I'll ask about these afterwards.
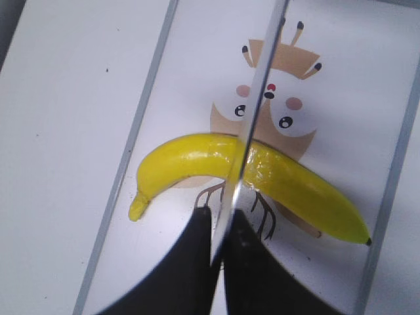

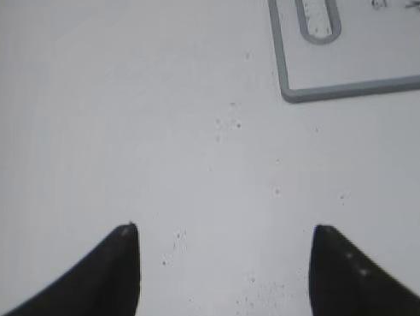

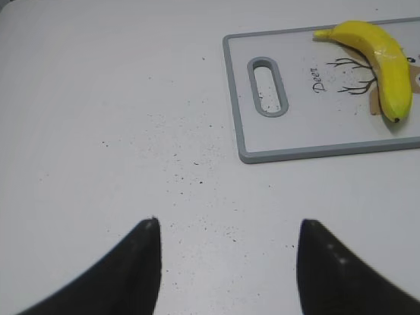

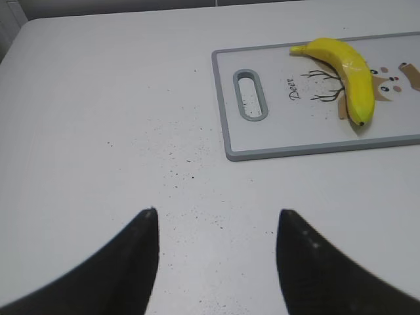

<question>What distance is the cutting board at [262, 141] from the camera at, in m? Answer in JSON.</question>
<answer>{"value_m": 0.421}</answer>
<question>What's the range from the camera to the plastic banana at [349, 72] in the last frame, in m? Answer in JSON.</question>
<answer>{"value_m": 0.451}</answer>
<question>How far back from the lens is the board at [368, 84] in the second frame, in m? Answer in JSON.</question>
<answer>{"value_m": 0.390}</answer>
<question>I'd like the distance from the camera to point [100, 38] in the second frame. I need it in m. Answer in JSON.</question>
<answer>{"value_m": 0.468}</answer>
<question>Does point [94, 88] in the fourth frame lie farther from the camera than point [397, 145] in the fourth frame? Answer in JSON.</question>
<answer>{"value": true}</answer>
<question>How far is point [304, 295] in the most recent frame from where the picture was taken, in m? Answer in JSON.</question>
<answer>{"value_m": 0.090}</answer>
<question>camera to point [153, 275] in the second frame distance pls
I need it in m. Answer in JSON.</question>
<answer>{"value_m": 0.354}</answer>
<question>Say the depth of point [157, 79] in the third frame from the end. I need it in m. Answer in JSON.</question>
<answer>{"value_m": 0.436}</answer>
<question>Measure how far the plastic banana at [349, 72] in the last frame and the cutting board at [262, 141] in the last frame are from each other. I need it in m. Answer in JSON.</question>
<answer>{"value_m": 0.160}</answer>
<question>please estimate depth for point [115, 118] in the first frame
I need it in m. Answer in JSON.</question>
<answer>{"value_m": 0.298}</answer>
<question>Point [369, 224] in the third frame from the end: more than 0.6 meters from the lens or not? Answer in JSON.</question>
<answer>{"value": false}</answer>
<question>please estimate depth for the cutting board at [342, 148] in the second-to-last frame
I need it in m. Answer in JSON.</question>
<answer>{"value_m": 0.404}</answer>
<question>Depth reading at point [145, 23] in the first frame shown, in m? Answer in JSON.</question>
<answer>{"value_m": 0.301}</answer>
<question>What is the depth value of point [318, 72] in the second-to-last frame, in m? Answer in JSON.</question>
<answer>{"value_m": 0.478}</answer>
